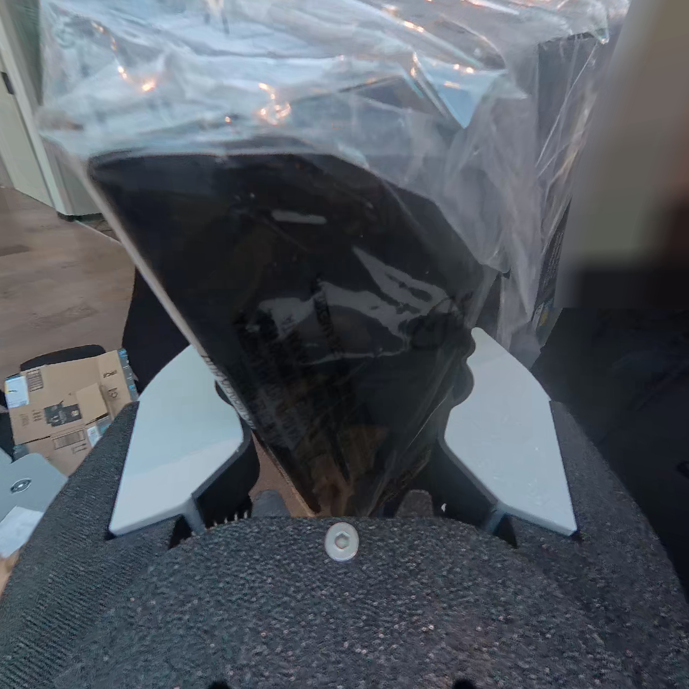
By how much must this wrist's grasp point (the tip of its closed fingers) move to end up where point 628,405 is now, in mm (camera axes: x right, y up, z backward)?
(272, -68, -133)

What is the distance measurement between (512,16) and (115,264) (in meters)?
3.545

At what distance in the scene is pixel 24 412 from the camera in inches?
38.07

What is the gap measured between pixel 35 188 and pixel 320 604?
5072 mm

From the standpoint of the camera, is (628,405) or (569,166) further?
(628,405)

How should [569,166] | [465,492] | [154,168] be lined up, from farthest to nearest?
1. [569,166]
2. [465,492]
3. [154,168]

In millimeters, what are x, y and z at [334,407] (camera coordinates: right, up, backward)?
(-3, -20, -93)

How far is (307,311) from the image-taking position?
70 mm

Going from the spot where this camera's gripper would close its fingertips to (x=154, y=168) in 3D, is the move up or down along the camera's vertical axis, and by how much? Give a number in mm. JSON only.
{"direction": "up", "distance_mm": 17}

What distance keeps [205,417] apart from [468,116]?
0.102 meters

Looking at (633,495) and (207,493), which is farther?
(633,495)

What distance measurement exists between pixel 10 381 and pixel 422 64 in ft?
5.053

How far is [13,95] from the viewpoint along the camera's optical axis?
264.7 centimetres

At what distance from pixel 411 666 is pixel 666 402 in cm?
35.4

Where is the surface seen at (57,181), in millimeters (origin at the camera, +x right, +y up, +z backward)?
(-2946, 1673, -2964)

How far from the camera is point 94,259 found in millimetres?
2738

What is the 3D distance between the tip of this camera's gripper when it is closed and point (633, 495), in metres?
0.352

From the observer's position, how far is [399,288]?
8.2 cm

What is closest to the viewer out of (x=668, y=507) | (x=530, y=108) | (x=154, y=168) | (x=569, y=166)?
(x=154, y=168)

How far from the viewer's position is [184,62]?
0.050m

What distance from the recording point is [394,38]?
0.206ft

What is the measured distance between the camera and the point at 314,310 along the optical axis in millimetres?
71

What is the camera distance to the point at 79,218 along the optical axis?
325.7cm

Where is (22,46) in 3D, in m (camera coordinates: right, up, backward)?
(-2.631, 2.429, -2.359)

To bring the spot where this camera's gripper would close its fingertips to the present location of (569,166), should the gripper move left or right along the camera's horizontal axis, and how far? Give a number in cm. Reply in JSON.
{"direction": "right", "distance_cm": 9.4}

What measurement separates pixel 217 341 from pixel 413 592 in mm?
56

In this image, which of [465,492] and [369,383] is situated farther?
[369,383]
